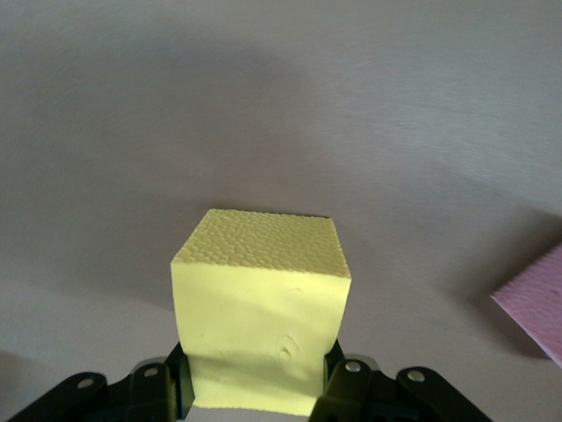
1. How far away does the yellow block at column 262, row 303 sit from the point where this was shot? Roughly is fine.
About 12 centimeters from the camera.
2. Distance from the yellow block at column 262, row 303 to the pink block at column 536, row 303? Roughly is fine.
About 14 centimeters.
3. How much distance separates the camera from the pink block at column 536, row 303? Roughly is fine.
I'd say 16 centimeters.
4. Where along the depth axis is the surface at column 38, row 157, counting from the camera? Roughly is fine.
Depth: 16 centimeters.
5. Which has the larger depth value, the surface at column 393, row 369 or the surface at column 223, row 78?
Probably the surface at column 393, row 369.
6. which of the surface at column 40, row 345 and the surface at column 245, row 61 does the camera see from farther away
The surface at column 40, row 345, it's more distant.
